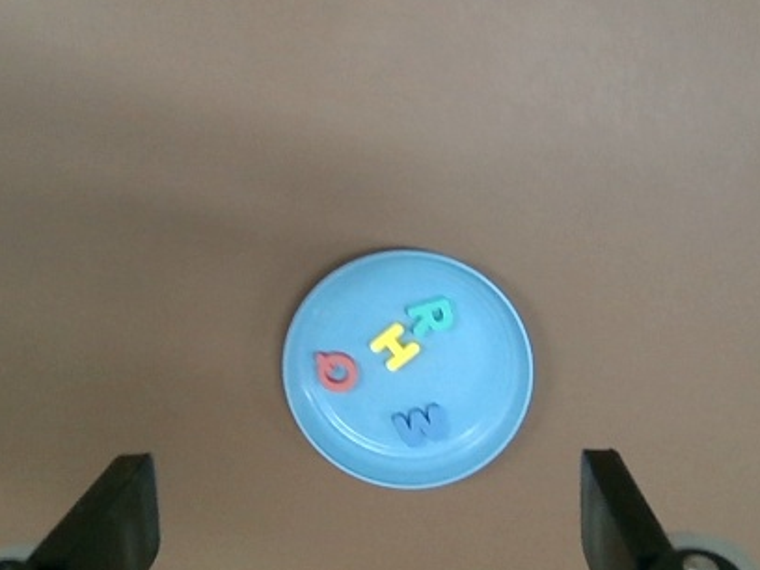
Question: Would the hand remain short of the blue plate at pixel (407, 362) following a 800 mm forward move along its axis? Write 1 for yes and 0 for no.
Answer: 0

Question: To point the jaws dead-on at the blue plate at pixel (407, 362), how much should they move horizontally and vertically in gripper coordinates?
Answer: 6 mm right and 121 mm down

